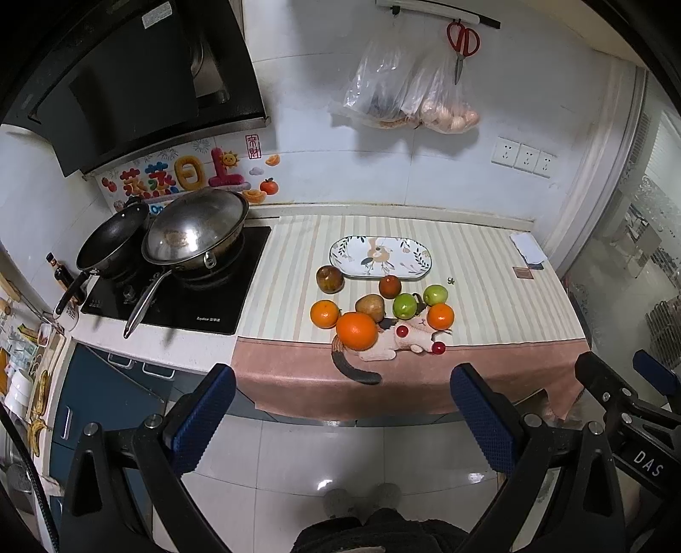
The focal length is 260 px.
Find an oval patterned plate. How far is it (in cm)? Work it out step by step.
Location: (419, 265)
Edge pixels: (328, 256), (431, 259)
Apparent size = √((431 - 328)² + (259 - 256)²) = 103 px
Physical size ≈ 26.9 cm
Depth = focal length · physical size / apparent size = 260 · 26.9 / 103 = 67.9 cm
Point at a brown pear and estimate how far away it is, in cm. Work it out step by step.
Location: (370, 308)
Edge pixels: (360, 298), (385, 314)
Apparent size = √((385 - 360)² + (314 - 298)²) = 30 px
Physical size ≈ 5.8 cm
Depth = focal length · physical size / apparent size = 260 · 5.8 / 30 = 50.3 cm
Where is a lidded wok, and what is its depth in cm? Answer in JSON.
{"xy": [196, 229], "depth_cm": 54.2}
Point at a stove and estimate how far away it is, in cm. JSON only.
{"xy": [178, 293], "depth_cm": 60.4}
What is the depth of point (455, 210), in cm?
74.3
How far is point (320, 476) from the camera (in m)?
0.942
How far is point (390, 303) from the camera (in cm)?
57.6
